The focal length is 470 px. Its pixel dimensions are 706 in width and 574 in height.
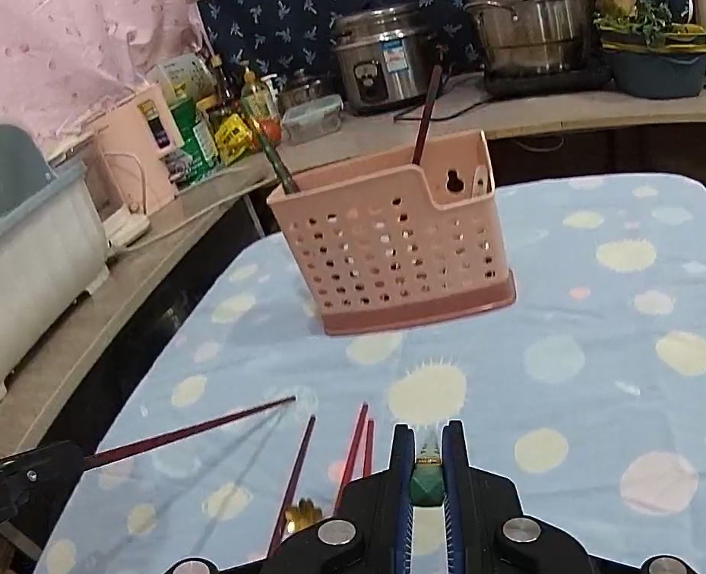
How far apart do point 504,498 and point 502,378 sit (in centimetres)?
26.3

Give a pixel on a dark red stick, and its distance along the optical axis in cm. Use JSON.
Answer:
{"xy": [425, 120], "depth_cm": 38.3}

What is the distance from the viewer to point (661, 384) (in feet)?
0.872

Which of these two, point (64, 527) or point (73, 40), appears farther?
point (73, 40)

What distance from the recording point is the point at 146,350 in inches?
31.19

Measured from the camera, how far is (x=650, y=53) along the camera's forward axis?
25.85 inches

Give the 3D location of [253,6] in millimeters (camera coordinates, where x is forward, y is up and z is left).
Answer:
(1258, 867, 340)

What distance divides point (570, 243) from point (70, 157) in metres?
0.792

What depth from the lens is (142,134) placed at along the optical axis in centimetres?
86.0

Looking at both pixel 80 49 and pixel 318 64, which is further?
pixel 318 64

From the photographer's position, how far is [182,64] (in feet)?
4.156

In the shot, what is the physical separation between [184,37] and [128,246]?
0.881 metres

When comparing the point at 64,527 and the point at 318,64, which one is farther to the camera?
the point at 318,64

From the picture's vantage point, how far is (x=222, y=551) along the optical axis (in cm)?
28.6

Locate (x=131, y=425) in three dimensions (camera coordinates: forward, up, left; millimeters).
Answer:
(447, -139, 241)

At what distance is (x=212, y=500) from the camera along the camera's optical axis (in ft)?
1.079

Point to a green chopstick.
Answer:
(427, 483)

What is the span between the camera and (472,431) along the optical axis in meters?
0.301
